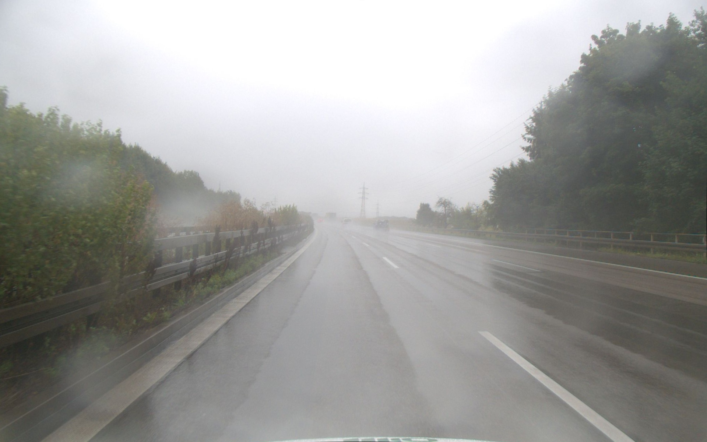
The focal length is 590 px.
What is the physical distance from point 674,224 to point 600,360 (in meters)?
27.5

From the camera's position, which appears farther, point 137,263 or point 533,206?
point 533,206

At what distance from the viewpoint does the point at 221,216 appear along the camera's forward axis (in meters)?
21.8

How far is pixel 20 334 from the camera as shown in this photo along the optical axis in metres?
5.07

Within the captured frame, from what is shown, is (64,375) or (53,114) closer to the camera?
(64,375)

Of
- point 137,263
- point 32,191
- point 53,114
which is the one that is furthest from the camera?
point 137,263

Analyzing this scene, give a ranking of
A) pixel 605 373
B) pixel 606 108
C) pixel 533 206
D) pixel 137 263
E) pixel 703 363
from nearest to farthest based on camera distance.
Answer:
pixel 605 373, pixel 703 363, pixel 137 263, pixel 606 108, pixel 533 206

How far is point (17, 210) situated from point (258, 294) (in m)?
8.54

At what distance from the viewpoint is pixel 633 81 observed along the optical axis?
40.6 metres

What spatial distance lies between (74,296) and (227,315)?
4.39 metres

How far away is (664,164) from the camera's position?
30849 millimetres

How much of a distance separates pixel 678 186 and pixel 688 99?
428 centimetres

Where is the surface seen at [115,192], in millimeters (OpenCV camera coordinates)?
(-2659, -260, 6489)

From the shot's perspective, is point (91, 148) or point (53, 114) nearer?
point (53, 114)

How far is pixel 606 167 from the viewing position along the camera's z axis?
41.0 meters

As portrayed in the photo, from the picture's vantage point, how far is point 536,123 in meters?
70.7

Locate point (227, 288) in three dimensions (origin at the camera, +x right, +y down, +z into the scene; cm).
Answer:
(-277, 143, 1249)

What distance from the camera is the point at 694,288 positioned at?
1401 centimetres

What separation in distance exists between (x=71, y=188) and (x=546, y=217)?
5026cm

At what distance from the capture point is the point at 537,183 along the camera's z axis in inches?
2151

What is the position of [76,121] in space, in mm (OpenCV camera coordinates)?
(-2869, -923, 6030)

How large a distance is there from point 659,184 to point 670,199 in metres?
1.84

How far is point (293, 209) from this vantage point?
39.9m
